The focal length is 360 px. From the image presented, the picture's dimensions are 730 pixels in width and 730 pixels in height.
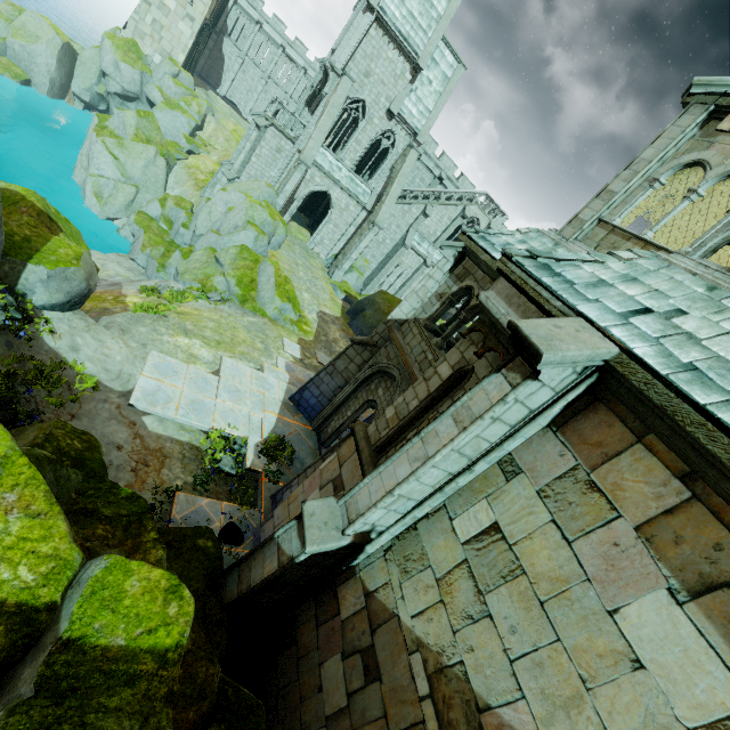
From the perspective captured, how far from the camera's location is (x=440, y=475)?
5066mm

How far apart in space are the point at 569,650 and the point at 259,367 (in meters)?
12.8

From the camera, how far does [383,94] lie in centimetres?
2745

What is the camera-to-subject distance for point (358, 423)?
7520mm

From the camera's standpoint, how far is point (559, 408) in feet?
14.9

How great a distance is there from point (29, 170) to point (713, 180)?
4050 centimetres

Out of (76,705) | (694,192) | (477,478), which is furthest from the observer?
(694,192)

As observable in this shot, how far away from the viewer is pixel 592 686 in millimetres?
3367

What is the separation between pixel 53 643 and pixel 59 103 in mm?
54301

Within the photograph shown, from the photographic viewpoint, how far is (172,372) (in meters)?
11.1

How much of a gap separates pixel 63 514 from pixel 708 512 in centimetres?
596

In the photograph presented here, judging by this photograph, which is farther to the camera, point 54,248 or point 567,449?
point 54,248

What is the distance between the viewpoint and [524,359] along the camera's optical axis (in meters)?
4.38

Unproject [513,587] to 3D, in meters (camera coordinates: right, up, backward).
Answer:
(1.71, -2.57, -4.20)

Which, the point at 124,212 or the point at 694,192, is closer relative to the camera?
the point at 694,192

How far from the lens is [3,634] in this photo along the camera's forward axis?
8.71 feet

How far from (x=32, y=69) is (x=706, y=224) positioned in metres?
53.8

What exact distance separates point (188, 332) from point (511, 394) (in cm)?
1203

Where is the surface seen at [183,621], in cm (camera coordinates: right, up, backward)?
(-156, -220, -313)

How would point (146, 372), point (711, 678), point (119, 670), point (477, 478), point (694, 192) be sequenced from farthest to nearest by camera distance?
1. point (146, 372)
2. point (694, 192)
3. point (477, 478)
4. point (711, 678)
5. point (119, 670)

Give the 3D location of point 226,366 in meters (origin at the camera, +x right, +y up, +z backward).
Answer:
(-4.89, -0.06, -12.89)

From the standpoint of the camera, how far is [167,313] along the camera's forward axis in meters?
14.0
